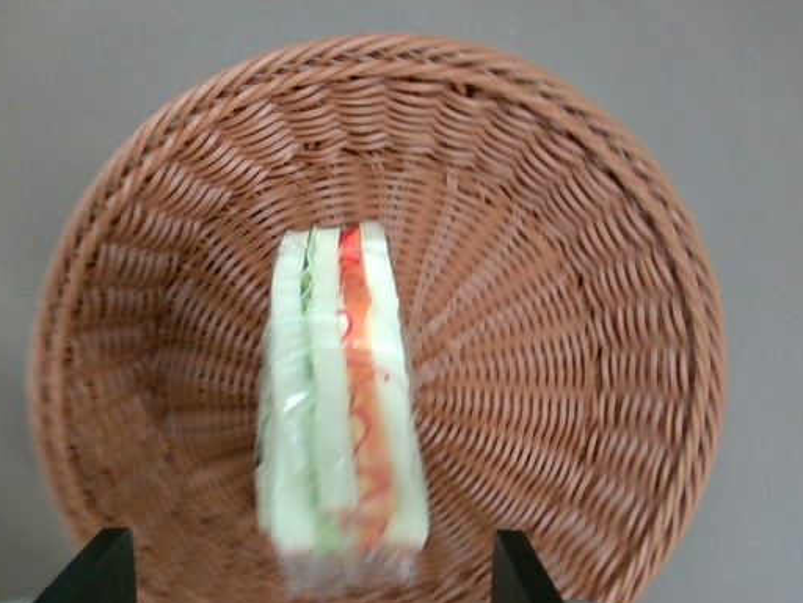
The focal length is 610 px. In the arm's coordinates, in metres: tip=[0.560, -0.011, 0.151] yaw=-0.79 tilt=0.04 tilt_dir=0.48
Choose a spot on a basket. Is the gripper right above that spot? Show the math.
Basket: pixel (563, 352)
Going straight down, the gripper lands at: (321, 512)
Gap right in the picture ~ 0.114 m
Gap up in the picture ~ 0.030 m
Picture right, in the arm's axes = (cos(yaw), sin(yaw)) = (cos(-0.79), sin(-0.79)) = (0.704, -0.710)
Picture up, in the arm's axes = (-sin(yaw), cos(yaw)) = (0.710, 0.704)
Move = gap right * picture right + gap up * picture up = 0.114 * (0.704, -0.710) + 0.030 * (0.710, 0.704) = (0.102, -0.060) m
Target = tip + move = (0.560, -0.011) + (0.102, -0.060) = (0.662, -0.071) m
Distance to move = sqrt(0.102**2 + (-0.060)**2) = 0.118 m
Lined up (within 0.02 m)? 0.118 >= 0.02, so no
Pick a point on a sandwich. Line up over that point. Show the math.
Sandwich: pixel (336, 415)
Going straight down, the gripper lands at: (321, 512)
Gap right in the picture ~ 0.004 m
Gap up in the picture ~ 0.023 m
Picture right, in the arm's axes = (cos(yaw), sin(yaw)) = (cos(-0.79), sin(-0.79)) = (0.704, -0.710)
Picture up, in the arm's axes = (-sin(yaw), cos(yaw)) = (0.710, 0.704)
Move = gap right * picture right + gap up * picture up = 0.004 * (0.704, -0.710) + 0.023 * (0.710, 0.704) = (0.019, 0.013) m
Target = tip + move = (0.560, -0.011) + (0.019, 0.013) = (0.579, 0.002) m
Distance to move = sqrt(0.019**2 + 0.013**2) = 0.023 m
Lined up to begin with (within 0.02 m)? 0.023 >= 0.02, so no
